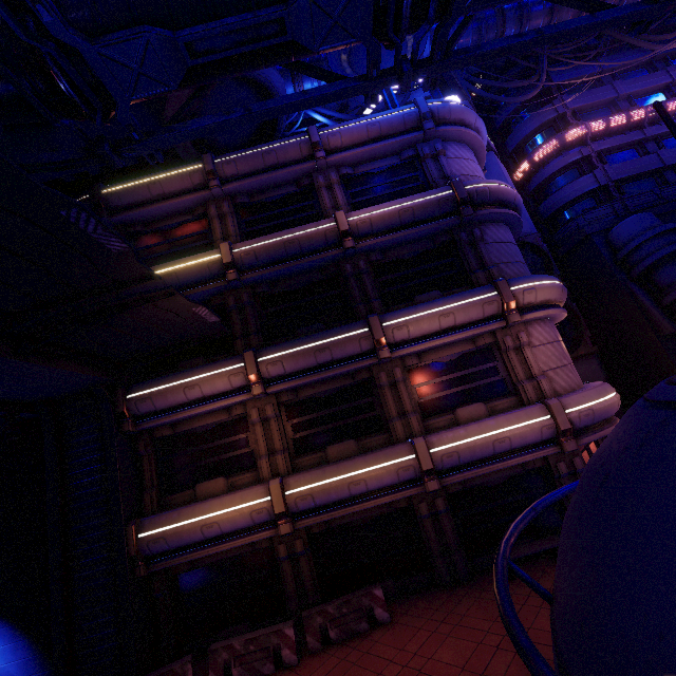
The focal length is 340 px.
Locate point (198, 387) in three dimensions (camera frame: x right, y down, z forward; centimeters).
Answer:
(-512, 180, 1238)

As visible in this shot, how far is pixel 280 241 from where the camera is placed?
540 inches

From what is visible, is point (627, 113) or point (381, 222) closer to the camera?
point (381, 222)

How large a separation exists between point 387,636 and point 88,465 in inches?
437

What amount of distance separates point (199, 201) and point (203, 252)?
3.07 metres

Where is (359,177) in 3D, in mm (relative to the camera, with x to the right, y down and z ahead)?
(1014, -7497, 15836)

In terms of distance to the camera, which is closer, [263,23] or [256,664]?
[263,23]

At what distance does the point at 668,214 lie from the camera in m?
21.2

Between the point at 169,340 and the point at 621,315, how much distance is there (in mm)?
24726

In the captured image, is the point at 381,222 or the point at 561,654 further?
the point at 381,222

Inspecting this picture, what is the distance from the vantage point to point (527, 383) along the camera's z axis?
12430 mm

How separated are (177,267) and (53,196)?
8797 mm

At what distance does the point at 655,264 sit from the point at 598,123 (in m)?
17.0

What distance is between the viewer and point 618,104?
2898cm

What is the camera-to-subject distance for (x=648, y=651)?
2.01m

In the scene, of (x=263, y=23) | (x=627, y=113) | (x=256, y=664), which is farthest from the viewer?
(x=627, y=113)

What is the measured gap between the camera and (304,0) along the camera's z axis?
4.32 m

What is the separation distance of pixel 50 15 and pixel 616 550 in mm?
7537

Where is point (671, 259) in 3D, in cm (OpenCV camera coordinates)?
(1787, -422, 1812)

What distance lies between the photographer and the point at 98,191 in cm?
1471

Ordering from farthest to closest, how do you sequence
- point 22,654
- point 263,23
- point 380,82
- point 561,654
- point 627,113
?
point 627,113, point 22,654, point 380,82, point 263,23, point 561,654

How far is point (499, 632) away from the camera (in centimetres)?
827

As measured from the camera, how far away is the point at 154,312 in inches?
376
